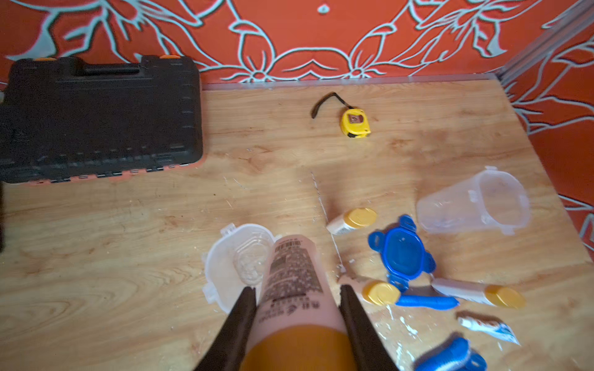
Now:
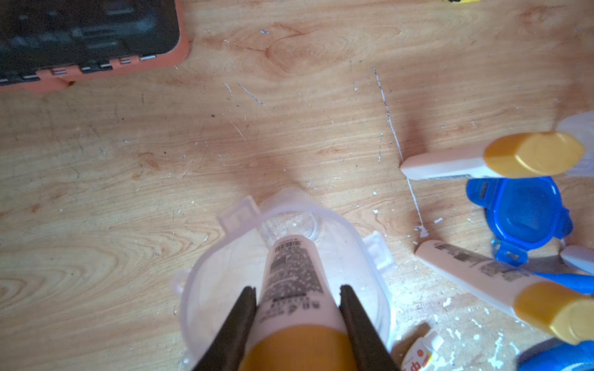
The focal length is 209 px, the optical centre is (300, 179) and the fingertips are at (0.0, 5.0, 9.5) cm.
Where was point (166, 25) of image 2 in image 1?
[197, 150]
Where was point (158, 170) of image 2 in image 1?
[176, 227]
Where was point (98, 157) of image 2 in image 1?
[140, 218]
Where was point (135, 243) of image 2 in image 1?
[152, 275]
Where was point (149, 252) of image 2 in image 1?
[161, 282]
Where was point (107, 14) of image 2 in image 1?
[170, 148]
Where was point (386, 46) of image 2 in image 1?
[317, 158]
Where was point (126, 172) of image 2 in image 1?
[156, 228]
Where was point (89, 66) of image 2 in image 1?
[151, 168]
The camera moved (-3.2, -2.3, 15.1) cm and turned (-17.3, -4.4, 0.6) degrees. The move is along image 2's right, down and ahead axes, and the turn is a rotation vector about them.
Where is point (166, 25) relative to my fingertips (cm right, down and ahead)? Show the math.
In image 1: (197, 150)
Lens distortion: small
Corrected for the turn = (197, 150) rotated by (17.3, 4.4, -0.6) degrees = (207, 84)
Shift in y = 84 - 25 = 59 px
Pixels from centre = 84 - 179 = -95 px
Depth = (focal length × move down - pixels from centre × move ahead) / shift = (209 × (-2.3) - (-95) × 15.1) / 59 = (-480.7 - (-1434.5)) / 59 = 953.8 / 59 = 16.2 cm
Right of the camera ≈ -10.5 cm
Down from the camera ≈ -11.3 cm
From the fingertips = (right, down, depth) - fingertips = (-10.5, -11.3, 16.2) - (0.0, 5.0, 9.5) = (-10.5, -16.3, 6.7) cm
Between the fingers? no
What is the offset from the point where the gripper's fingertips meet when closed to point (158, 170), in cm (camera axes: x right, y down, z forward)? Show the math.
In image 1: (176, 227)
Lens distortion: small
Corrected for the turn = (176, 227) rotated by (17.3, 4.4, -0.6) degrees = (199, 164)
Shift in x = 199 - 158 = 41 px
Pixels from centre = 199 - 300 = -101 px
Depth = (focal length × move right - pixels from centre × move ahead) / shift = (209 × (-3.2) - (-101) × 15.1) / 41 = (-668.8 - (-1525.1)) / 41 = 856.3 / 41 = 20.9 cm
Right of the camera = (x - centre x) × depth / focal length = (158 - 300) × 20.9 / 209 = -14.2 cm
Down from the camera = (y - centre y) × depth / focal length = (170 - 179) × 20.9 / 209 = -0.9 cm
From the fingertips = (right, down, depth) - fingertips = (-14.2, -0.9, 20.9) - (0.0, 5.0, 9.5) = (-14.2, -5.9, 11.4) cm
Between the fingers? no
